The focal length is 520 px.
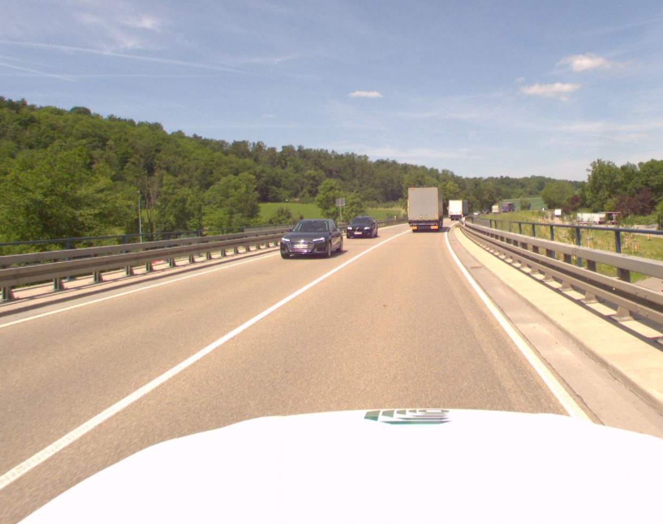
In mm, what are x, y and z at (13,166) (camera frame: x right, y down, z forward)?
(-20185, -6259, 36282)

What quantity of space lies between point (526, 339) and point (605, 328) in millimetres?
978

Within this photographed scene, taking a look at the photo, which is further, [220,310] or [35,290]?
[35,290]

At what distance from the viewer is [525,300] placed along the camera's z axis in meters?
8.77

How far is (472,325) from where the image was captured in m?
7.17

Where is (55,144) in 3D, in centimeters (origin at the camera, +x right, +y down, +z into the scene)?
(-2003, -870, 4093)

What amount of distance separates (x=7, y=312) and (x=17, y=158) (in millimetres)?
31053

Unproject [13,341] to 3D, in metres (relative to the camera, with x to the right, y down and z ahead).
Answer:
(-3.97, 0.96, 7.38)

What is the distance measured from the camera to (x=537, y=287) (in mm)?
9557

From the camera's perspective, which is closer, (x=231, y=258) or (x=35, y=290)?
(x=35, y=290)

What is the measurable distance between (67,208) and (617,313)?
4001cm

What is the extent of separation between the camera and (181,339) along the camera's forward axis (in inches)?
281

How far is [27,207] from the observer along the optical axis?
119ft

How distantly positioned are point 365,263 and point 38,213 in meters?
29.5

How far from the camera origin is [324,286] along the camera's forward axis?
11.6 metres

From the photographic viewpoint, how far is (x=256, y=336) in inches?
276

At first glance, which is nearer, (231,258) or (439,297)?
(439,297)

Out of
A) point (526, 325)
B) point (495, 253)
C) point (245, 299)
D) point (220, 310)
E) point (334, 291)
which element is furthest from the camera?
point (495, 253)

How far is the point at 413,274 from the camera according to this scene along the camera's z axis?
1363 cm

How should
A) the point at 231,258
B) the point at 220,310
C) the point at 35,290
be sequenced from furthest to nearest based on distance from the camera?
the point at 231,258
the point at 35,290
the point at 220,310

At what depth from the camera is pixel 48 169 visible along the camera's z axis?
36.8 metres

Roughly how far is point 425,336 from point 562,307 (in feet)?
7.86

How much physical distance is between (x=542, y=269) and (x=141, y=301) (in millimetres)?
7687
